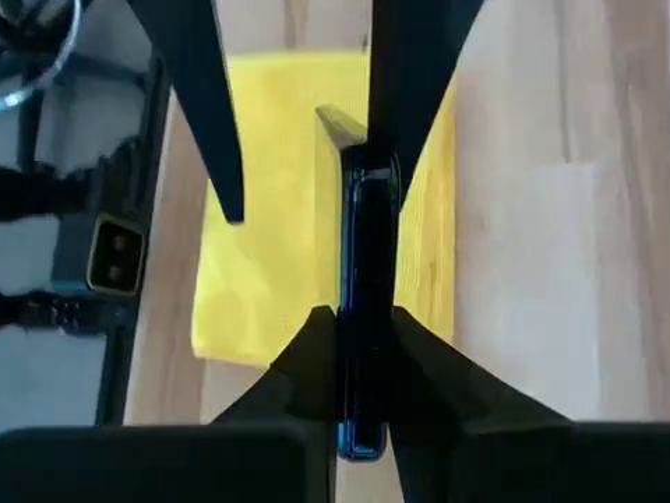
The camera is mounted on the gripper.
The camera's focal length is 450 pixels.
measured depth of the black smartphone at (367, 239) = 8.4 cm
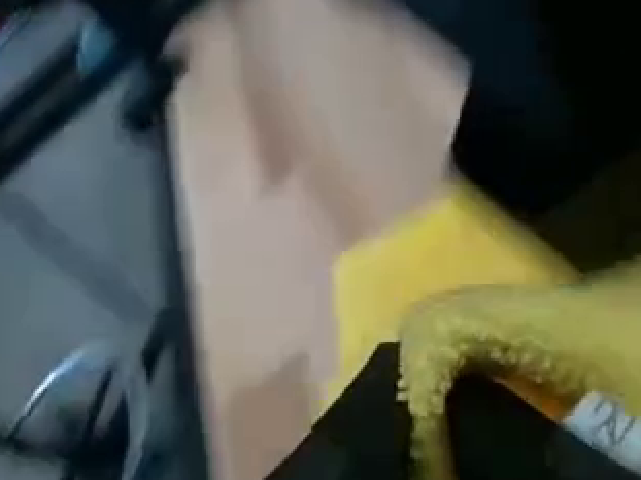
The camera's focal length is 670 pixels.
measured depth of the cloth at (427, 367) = 9.1 cm
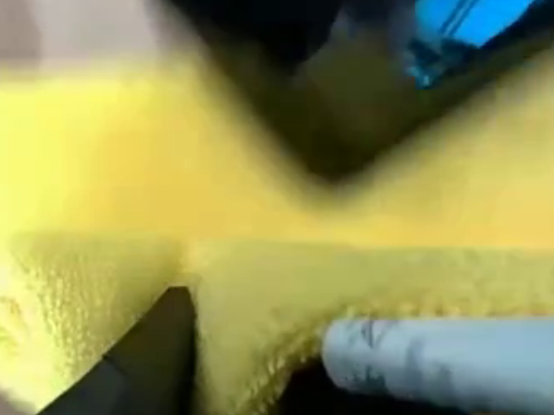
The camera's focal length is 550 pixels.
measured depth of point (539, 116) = 14.5 cm
